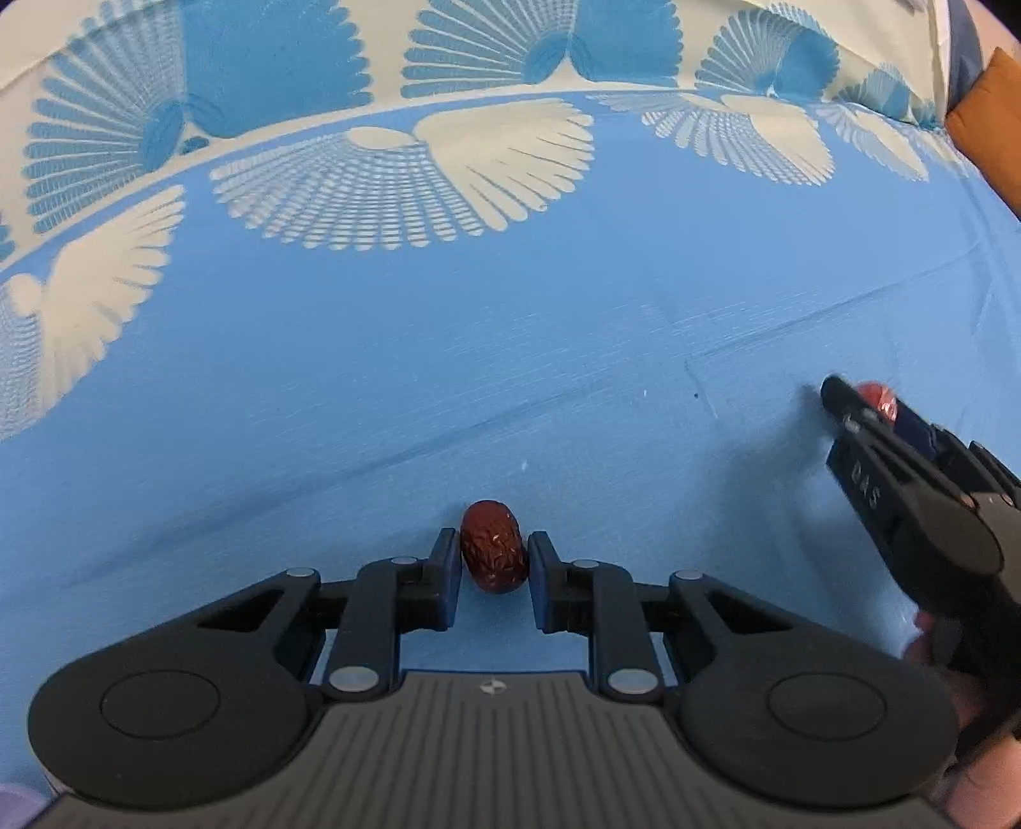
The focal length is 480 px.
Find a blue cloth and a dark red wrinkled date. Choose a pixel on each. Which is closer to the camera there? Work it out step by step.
Blue cloth: pixel (446, 382), depth ~ 20.4 cm
Dark red wrinkled date: pixel (496, 548), depth ~ 14.1 cm
Depths: 14.1 < 20.4
Answer: dark red wrinkled date
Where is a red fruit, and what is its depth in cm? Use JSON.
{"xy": [877, 396], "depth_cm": 18.1}
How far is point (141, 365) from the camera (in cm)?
20.3
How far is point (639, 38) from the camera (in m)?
0.309
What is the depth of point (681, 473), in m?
0.189
